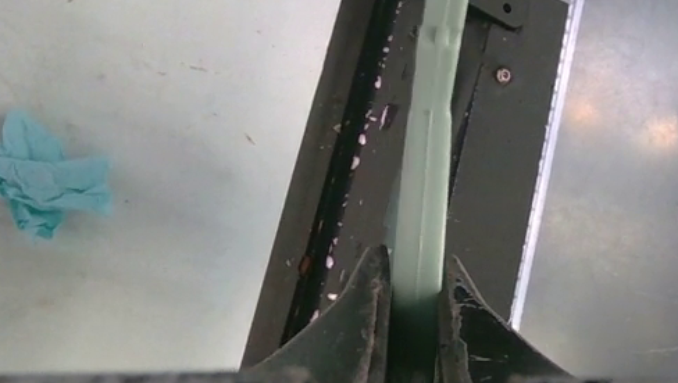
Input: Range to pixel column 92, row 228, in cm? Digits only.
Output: 27.3
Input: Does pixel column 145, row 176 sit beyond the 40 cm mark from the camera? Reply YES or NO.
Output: NO
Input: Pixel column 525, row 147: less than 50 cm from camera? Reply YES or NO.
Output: YES
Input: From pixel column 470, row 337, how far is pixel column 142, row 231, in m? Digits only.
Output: 0.219
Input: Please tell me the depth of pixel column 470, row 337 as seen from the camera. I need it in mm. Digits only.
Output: 88
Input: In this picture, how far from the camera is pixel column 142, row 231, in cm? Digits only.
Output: 28.0
